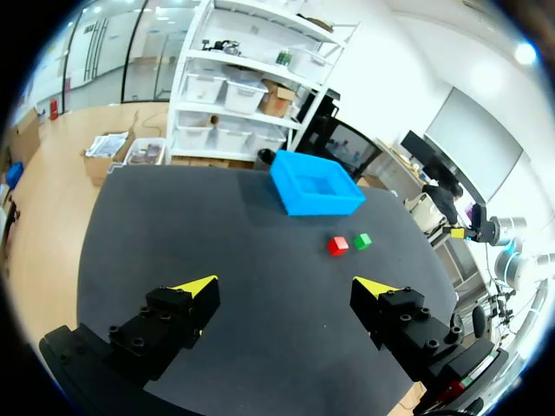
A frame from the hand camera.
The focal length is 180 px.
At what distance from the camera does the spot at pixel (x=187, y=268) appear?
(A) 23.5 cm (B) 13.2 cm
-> A
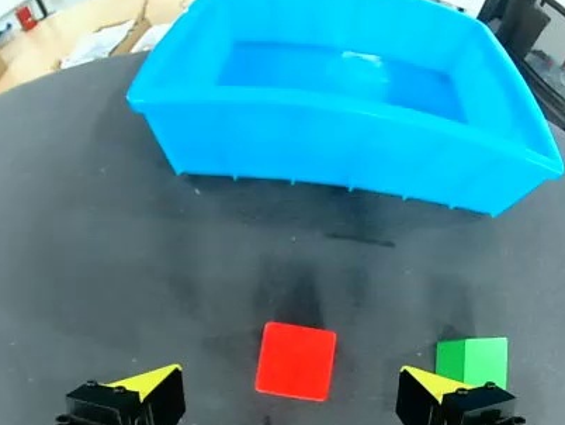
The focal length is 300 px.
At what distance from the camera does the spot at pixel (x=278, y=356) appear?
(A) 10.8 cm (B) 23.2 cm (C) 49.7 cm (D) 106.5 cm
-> A
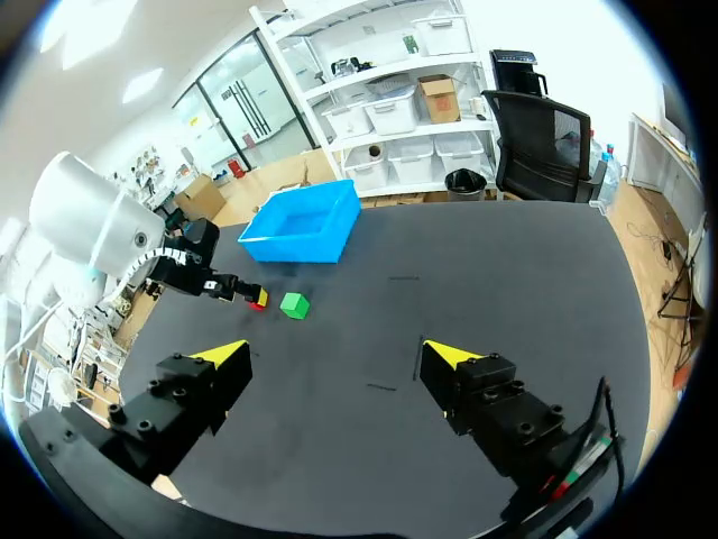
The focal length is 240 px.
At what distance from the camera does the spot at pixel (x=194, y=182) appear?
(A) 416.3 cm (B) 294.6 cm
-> B
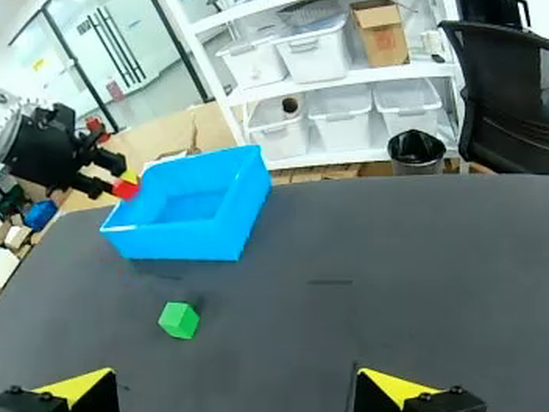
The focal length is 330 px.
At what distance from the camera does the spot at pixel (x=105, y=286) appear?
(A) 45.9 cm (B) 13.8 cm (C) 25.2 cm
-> A
